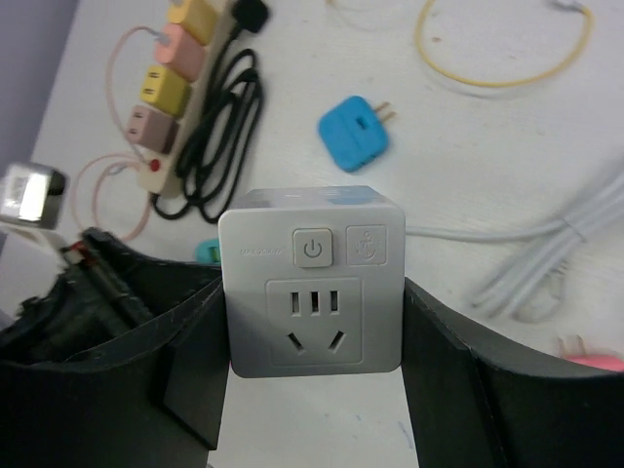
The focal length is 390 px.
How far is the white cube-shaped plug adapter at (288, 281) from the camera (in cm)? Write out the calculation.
True span ≈ 5.7 cm
Edges: (224, 284), (404, 278)
Span in the image = √((404 - 224)² + (284 - 278)²) = 180 px
Depth = focal length × true span / span in the image = 390 × 5.7 / 180 = 12.3 cm
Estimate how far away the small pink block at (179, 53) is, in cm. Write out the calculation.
True span ≈ 4.1 cm
Edges: (170, 68), (191, 36)
Span in the image = √((191 - 170)² + (68 - 36)²) = 38 px
Depth = focal length × true span / span in the image = 390 × 4.1 / 38 = 42.1 cm
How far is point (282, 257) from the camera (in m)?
0.119
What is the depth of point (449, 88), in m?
0.352
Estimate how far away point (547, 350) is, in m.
0.302
